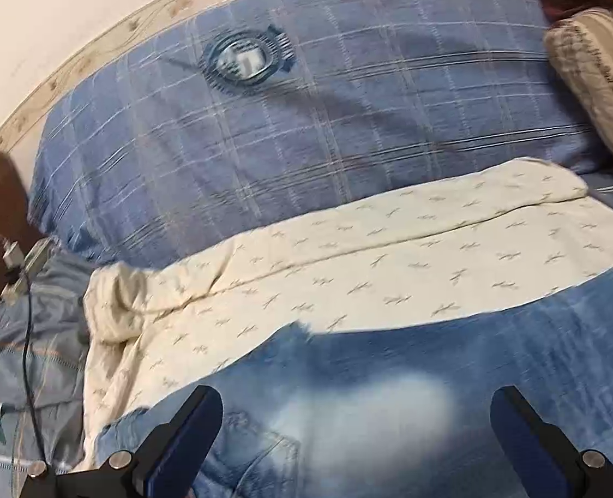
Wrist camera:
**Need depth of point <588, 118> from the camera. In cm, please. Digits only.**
43.2

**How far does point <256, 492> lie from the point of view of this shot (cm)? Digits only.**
20.0

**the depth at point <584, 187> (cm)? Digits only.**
35.6

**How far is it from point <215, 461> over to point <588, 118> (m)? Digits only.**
0.766

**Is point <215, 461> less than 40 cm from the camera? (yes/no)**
yes

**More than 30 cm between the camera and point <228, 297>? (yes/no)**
yes

